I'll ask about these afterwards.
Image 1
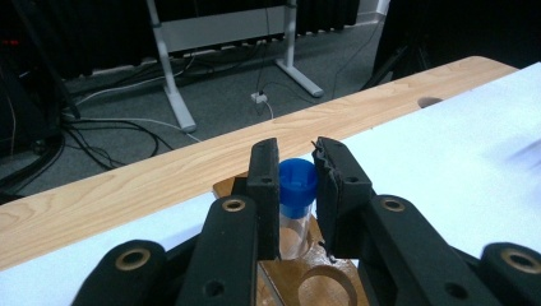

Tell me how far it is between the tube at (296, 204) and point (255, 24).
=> 167.6 cm
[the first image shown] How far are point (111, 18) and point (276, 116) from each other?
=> 118.2 cm
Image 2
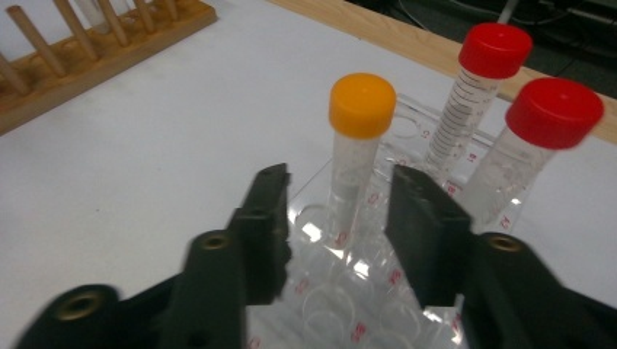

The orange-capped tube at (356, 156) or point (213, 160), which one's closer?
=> The orange-capped tube at (356, 156)
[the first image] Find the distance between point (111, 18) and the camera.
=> 165.2 cm
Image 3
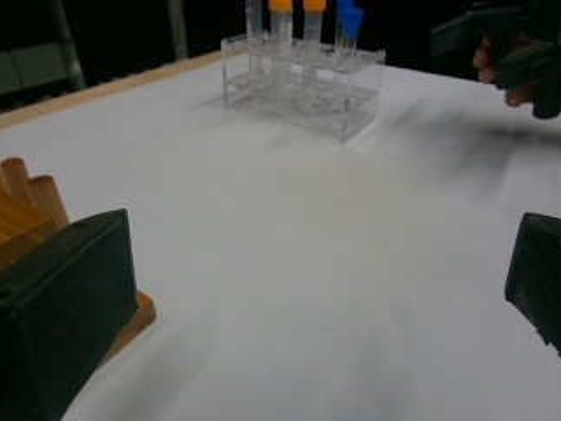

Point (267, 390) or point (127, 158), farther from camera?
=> Point (127, 158)
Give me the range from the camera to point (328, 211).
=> 28.5 cm
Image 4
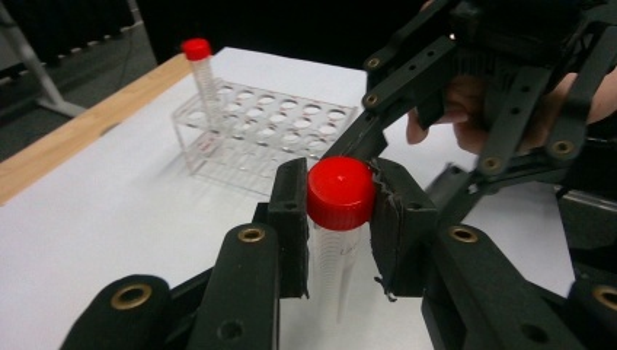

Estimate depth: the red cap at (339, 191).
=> 8.2 cm
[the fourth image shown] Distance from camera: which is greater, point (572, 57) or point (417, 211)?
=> Point (572, 57)
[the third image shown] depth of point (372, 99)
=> 41.7 cm
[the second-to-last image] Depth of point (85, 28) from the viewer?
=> 210.4 cm
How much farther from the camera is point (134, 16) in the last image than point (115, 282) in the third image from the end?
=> 218.6 cm
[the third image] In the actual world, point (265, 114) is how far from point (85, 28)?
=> 217.4 cm
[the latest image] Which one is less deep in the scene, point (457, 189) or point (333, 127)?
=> Point (457, 189)
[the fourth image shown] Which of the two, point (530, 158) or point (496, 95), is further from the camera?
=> Point (496, 95)
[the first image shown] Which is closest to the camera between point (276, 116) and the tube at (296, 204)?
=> The tube at (296, 204)
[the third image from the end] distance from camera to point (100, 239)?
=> 19.9 cm
